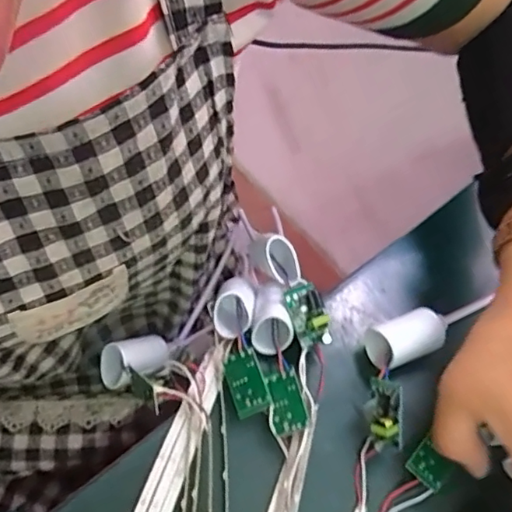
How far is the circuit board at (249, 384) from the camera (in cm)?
32.7
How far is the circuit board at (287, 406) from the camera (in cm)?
32.0
